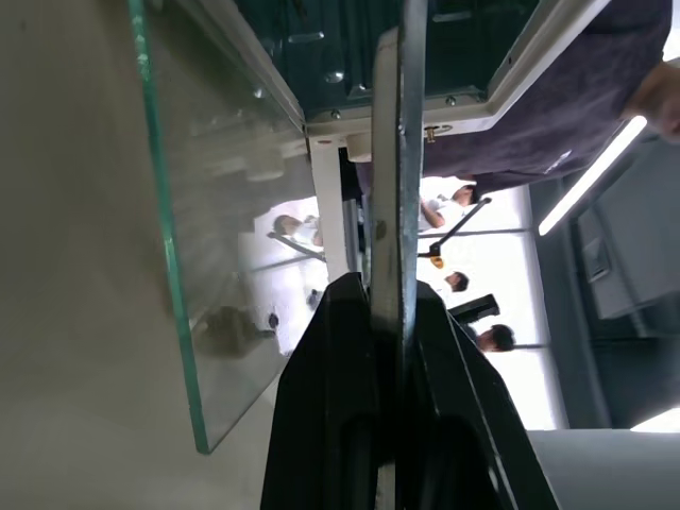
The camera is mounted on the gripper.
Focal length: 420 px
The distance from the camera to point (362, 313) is 0.07 m.
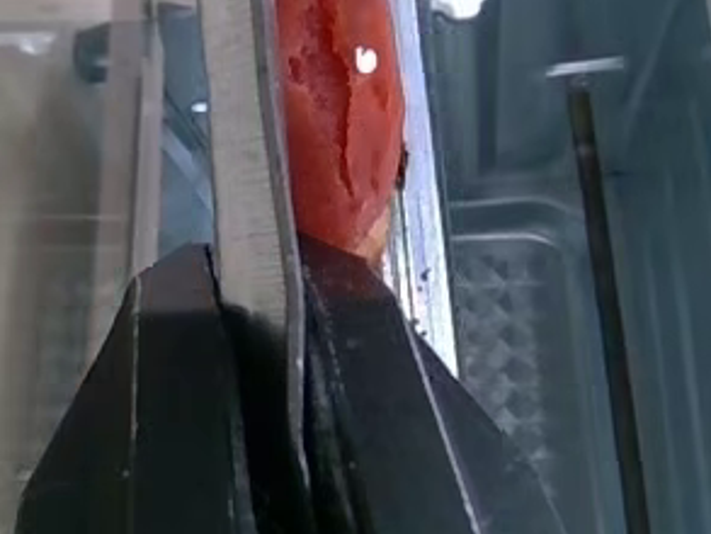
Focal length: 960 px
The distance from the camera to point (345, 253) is 0.08 m.
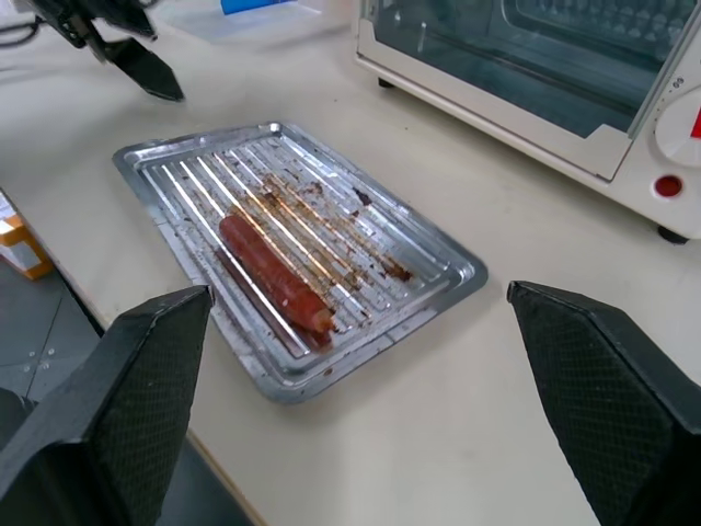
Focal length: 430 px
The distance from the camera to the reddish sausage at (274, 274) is 0.24 m.
